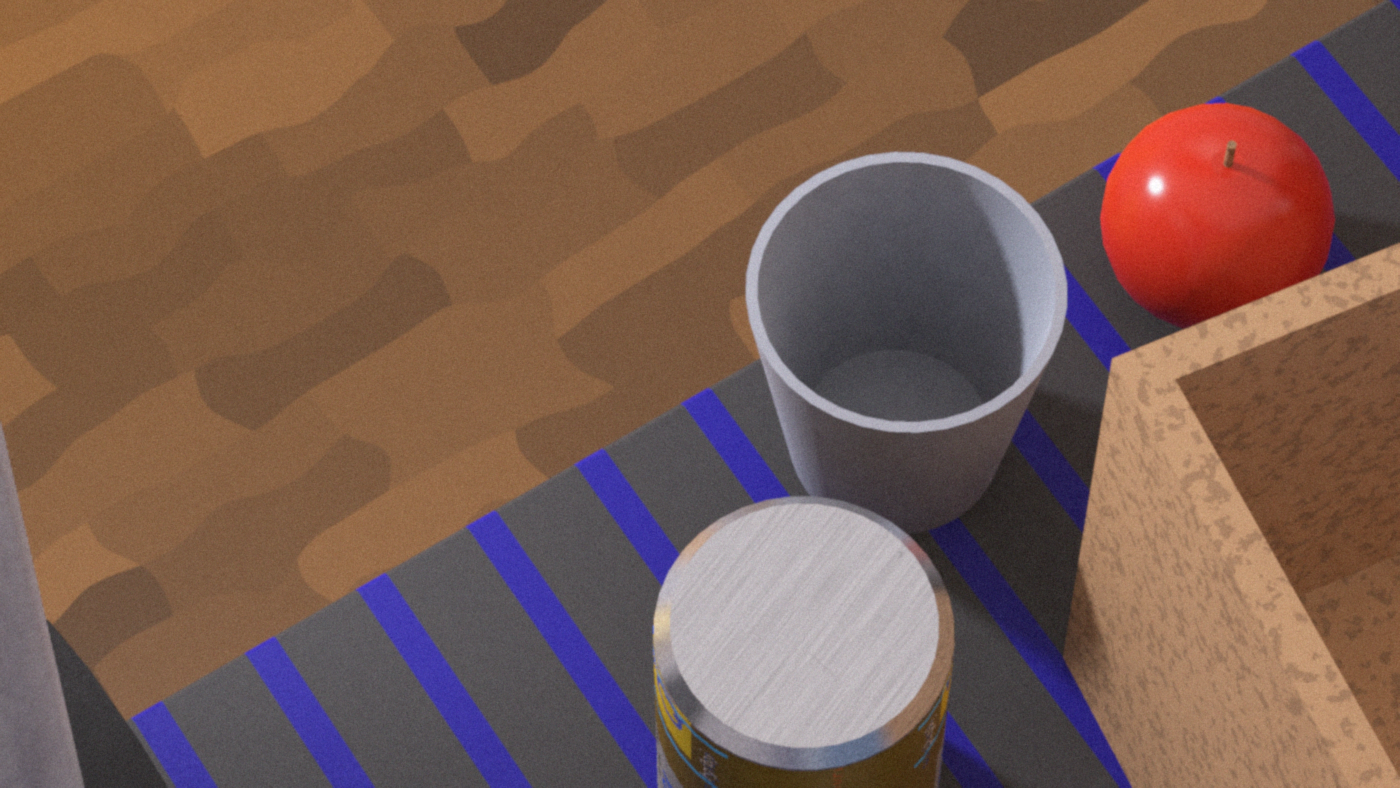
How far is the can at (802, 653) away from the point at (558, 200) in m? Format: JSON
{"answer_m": 1.22}

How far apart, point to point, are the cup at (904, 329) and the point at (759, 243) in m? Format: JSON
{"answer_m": 0.08}

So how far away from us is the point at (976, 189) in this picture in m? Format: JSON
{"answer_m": 1.17}

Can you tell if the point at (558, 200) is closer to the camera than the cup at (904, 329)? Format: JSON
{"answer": false}

